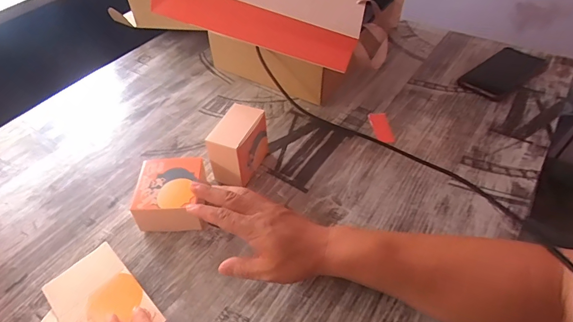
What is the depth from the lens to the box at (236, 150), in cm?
53.4
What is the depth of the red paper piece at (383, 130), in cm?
59.6
